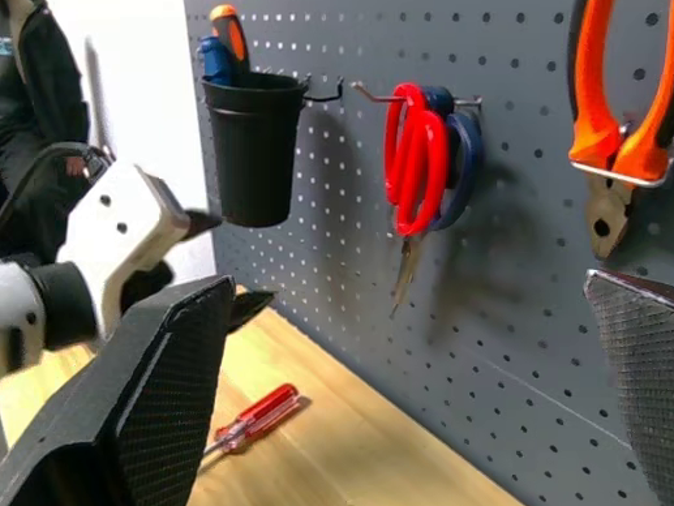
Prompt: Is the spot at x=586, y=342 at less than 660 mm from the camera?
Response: yes

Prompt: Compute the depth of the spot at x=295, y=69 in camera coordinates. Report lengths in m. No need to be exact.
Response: 0.48 m

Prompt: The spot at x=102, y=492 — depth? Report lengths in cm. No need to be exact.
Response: 6 cm

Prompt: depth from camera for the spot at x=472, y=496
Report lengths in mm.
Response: 379 mm

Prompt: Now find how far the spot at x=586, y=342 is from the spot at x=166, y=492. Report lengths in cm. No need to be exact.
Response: 30 cm

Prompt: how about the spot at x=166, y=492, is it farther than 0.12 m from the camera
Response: no

